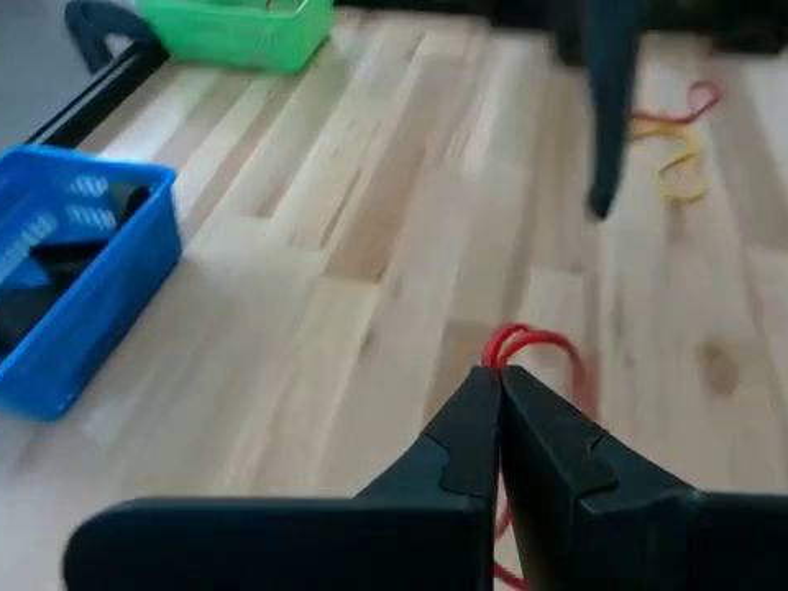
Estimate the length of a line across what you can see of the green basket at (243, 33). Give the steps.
Physical size: about 14.7 cm
Edges: (160, 36), (325, 36)
Apparent size = 325 - 160 = 165 px
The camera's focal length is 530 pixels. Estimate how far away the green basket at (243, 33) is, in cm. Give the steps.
Depth = focal length * physical size / apparent size = 530 * 14.7 / 165 = 47.2 cm
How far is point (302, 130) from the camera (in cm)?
42.9
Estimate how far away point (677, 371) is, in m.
0.29
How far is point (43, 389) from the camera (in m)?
0.25
